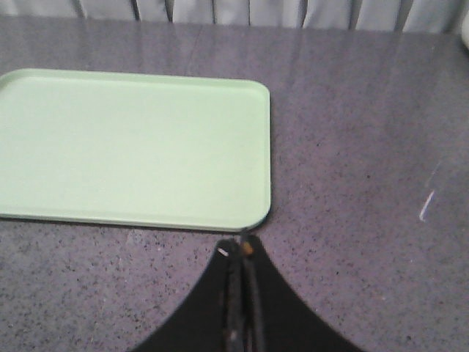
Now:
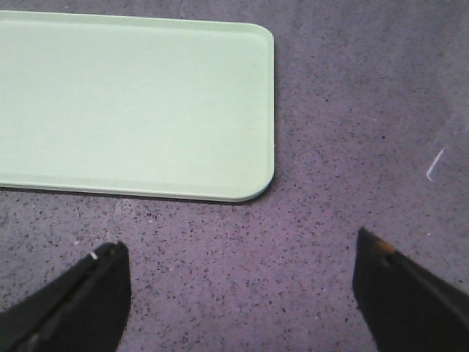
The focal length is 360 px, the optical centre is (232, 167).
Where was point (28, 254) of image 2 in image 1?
[48, 278]
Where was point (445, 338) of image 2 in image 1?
on the gripper
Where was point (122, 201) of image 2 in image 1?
[133, 231]
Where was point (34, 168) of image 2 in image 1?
[56, 202]
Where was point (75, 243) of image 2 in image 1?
[91, 268]
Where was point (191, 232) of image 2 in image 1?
[196, 259]
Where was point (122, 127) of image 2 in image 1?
[135, 167]
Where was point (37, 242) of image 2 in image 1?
[56, 267]
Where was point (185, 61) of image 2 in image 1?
[191, 112]
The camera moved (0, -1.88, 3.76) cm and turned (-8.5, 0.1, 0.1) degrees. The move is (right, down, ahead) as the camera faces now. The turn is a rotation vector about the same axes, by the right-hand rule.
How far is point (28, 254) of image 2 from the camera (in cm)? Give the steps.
Match in image 1: (48, 278)
Lens distortion: small
Corrected for the turn = (48, 278) rotated by (8.5, -0.1, -0.1) degrees = (54, 222)
Shift in y = 222 − 254 = -32 px
Pixels from centre = 222 − 167 = 55 px
Depth = (focal length × move down − pixels from centre × move ahead) / shift = (360 × (-1.88) − 55 × 3.76) / (-32) = (-676.8 − 206.8) / (-32) = -883.6 / (-32) = 27.6 cm
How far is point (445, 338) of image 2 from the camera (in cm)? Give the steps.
Match in image 1: it moves with the camera, so can't triangulate
Depth by eye ≈ 6.9 cm
